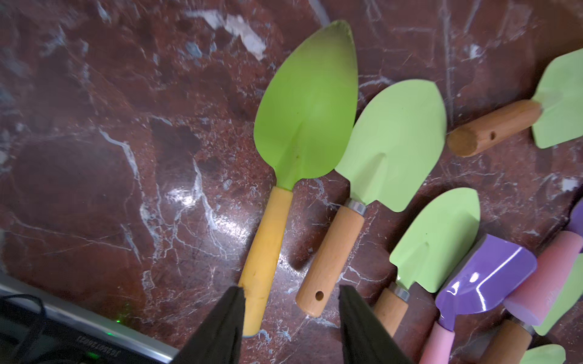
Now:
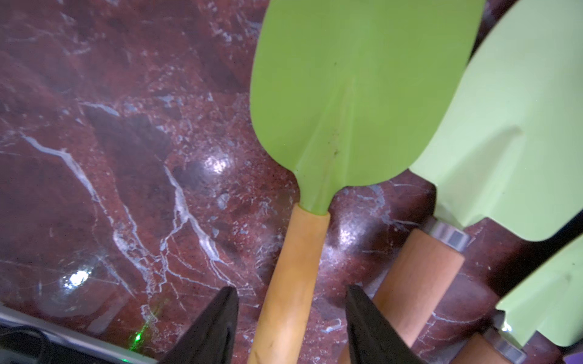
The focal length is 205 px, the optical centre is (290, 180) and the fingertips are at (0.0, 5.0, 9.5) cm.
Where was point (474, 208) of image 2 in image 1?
[368, 192]
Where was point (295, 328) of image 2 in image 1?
[270, 261]
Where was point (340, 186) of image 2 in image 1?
[299, 177]
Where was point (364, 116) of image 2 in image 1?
[312, 139]
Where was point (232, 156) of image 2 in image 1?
[237, 156]
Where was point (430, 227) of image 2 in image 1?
[347, 203]
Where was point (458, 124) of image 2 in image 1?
[356, 148]
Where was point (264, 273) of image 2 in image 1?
[247, 240]
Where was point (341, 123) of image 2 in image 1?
[300, 142]
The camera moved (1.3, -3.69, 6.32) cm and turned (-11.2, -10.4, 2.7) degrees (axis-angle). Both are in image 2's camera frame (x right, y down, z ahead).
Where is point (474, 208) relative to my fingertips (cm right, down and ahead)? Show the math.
In image 1: (368, 192)
Lens distortion: small
Without the rotation = (368, 192) rotated by (11.2, 10.4, -2.7) degrees = (415, 146)
Disparity in y = 146 - 208 = -62 px
Pixels from centre = 146 - 180 = -34 px
Depth = (focal length * move down - pixels from centre * move ahead) / disparity = (205 * (-3.69) - (-34) * 6.32) / (-62) = (-756.45 - (-214.88)) / (-62) = -541.57 / (-62) = 8.7 cm
Right of the camera = (x - centre x) * depth / focal length = (474 - 290) * 8.7 / 205 = 7.8 cm
Down from the camera = (y - centre y) * depth / focal length = (208 - 180) * 8.7 / 205 = 1.2 cm
From the fingertips = (right, down, depth) - fingertips = (7.8, 1.2, 8.7) - (0.0, 5.0, 9.5) = (7.8, -3.8, -0.8) cm
Between the fingers? no
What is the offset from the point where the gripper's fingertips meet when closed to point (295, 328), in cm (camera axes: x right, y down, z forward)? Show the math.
In image 1: (270, 261)
Lens distortion: small
Without the rotation = (270, 261) rotated by (11.2, 10.4, -2.7) degrees = (310, 217)
Disparity in y = 217 - 328 = -111 px
Pixels from centre = 217 - 180 = 37 px
Depth = (focal length * move down - pixels from centre * move ahead) / disparity = (205 * (-3.69) - 37 * 6.32) / (-111) = (-756.45 - 233.84) / (-111) = -990.29 / (-111) = 8.9 cm
Right of the camera ≈ 0.3 cm
Down from the camera ≈ 6.1 cm
From the fingertips = (right, down, depth) - fingertips = (0.3, 6.1, 8.9) - (0.0, 5.0, 9.5) = (0.3, 1.1, -0.6) cm
Between the fingers? yes
